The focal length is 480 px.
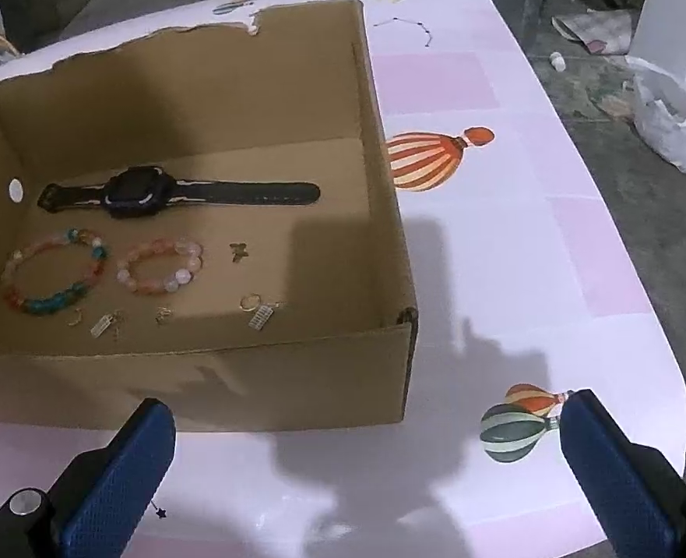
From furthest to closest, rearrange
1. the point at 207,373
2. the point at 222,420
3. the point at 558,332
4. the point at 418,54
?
the point at 418,54
the point at 558,332
the point at 222,420
the point at 207,373

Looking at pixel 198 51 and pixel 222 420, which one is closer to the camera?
pixel 222 420

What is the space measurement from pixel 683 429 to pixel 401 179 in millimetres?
242

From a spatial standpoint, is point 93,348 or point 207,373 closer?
point 207,373

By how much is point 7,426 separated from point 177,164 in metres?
0.227

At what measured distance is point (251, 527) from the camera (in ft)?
0.688

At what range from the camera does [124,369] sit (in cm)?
15.3

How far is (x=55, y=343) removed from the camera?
0.883ft

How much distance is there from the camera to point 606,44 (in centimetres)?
118.5

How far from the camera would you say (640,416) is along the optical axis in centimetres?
21.6

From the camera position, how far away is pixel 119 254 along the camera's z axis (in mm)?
302

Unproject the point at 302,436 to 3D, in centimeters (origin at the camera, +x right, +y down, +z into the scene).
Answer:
(-2.1, 7.9, 23.2)

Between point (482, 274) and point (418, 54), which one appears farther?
point (418, 54)

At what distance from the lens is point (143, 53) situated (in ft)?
0.890

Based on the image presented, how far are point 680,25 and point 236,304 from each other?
1.311 metres

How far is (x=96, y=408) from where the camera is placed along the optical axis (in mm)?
196

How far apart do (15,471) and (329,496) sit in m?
0.194

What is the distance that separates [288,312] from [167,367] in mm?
122

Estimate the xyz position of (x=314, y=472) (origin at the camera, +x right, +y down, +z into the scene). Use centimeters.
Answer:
(-1.5, 9.5, 22.2)

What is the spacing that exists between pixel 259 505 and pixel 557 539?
14.8cm

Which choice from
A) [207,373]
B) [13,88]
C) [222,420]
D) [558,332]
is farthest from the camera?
[13,88]

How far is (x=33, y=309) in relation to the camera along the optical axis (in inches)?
10.98

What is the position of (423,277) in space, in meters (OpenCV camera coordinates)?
(0.047, -0.001, 0.277)
